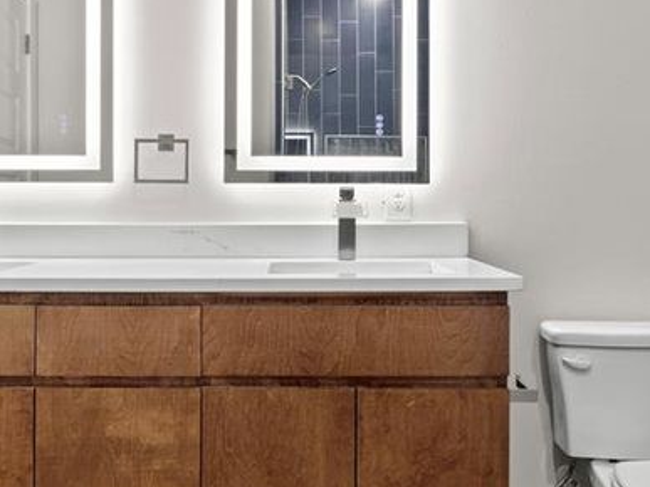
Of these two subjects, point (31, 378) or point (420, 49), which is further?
point (420, 49)

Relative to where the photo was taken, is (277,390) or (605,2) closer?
(277,390)

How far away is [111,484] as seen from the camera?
62.7 inches

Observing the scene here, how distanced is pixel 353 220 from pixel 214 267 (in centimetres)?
39

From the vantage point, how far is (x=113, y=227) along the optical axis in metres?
2.10

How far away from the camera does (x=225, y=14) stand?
2120 millimetres

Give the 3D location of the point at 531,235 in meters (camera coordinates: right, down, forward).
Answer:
(0.57, -0.02, 2.19)

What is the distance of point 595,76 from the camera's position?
2167 millimetres

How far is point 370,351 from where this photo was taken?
5.29 feet

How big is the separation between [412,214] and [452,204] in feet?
0.38

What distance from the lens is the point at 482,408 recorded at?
1614mm

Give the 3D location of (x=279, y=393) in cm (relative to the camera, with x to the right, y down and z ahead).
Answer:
(-9, 30, 161)

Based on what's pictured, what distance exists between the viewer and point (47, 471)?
1.59m

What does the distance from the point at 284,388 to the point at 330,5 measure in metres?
1.08

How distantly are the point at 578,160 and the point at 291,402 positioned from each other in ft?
3.62

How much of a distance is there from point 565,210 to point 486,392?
77 cm

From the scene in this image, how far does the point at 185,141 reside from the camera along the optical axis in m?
2.15

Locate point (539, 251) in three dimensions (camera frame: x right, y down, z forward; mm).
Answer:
(592, 17, 2194)

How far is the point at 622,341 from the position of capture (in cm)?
200

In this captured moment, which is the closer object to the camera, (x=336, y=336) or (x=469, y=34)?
(x=336, y=336)

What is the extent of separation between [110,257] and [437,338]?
96 centimetres
